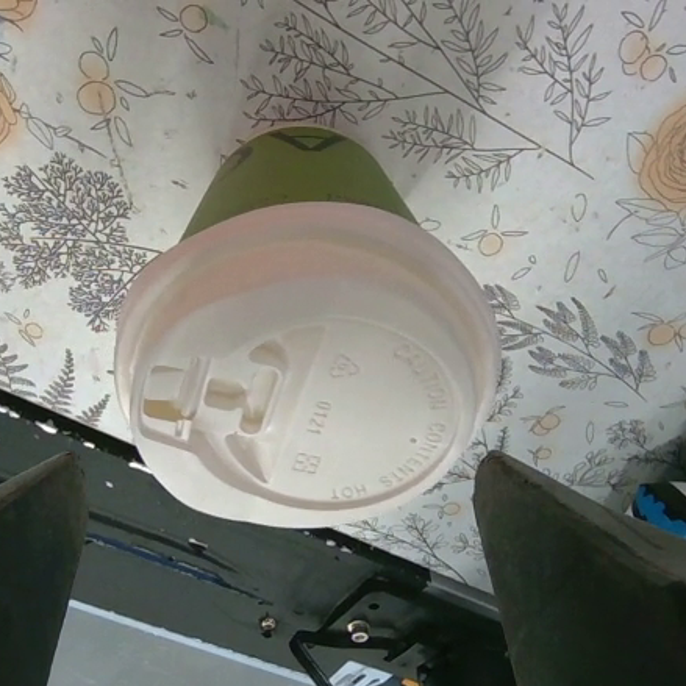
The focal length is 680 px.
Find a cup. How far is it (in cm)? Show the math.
Position in the image: (311, 358)
Edge pixels: (151, 471), (432, 236)
Size in the image = √((432 − 151)² + (471 − 236)²) = 366 px
Real size ≈ 8.4 cm
Distance = focal length × real size / size in the image = 680 × 8.4 / 366 = 15.6 cm
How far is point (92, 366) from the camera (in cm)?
29.6
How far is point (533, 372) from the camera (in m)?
0.295
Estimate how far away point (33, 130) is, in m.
0.233
